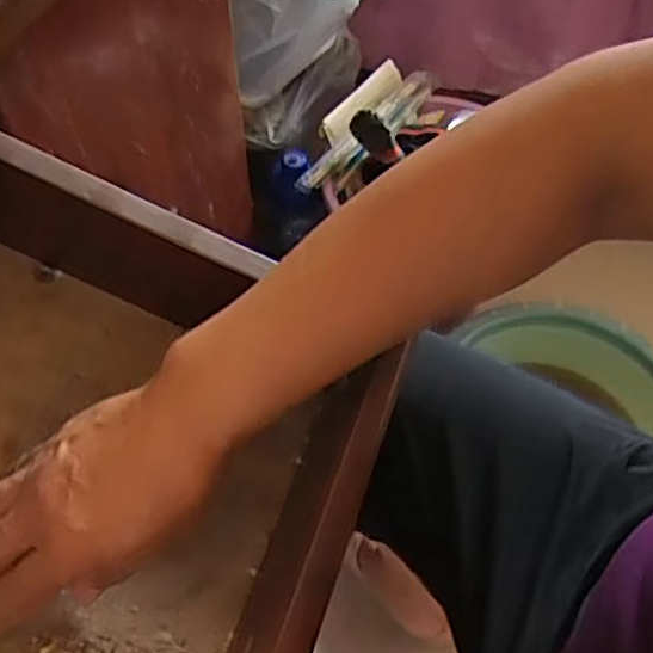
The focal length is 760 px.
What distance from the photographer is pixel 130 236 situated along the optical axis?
1.263ft

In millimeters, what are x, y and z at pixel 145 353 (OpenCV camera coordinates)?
(-104, 15, 441)

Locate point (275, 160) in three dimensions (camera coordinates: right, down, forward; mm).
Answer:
(-60, -197, 891)

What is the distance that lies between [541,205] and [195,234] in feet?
0.567

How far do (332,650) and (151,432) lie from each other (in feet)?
2.007

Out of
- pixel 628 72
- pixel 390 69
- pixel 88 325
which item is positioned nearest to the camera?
pixel 628 72

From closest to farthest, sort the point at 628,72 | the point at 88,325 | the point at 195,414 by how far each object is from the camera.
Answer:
the point at 628,72 → the point at 195,414 → the point at 88,325

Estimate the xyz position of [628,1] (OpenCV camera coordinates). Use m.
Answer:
(0.361, -0.388, 0.884)

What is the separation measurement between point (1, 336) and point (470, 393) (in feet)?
0.956

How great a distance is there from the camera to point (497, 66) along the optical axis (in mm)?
1006

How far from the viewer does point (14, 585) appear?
0.332 meters

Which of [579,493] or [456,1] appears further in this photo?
[456,1]

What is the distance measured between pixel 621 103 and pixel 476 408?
0.894 ft

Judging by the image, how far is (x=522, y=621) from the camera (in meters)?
0.453

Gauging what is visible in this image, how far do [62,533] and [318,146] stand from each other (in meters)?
0.684

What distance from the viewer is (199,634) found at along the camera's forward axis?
389mm

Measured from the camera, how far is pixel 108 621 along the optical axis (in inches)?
15.01

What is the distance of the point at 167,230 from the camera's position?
37.8 cm

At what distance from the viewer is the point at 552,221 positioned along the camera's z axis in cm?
29.9

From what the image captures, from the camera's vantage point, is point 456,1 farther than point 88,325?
Yes

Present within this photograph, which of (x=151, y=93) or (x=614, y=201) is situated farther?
(x=151, y=93)

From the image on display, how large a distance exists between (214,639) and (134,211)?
0.715 feet

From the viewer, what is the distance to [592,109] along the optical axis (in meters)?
0.272
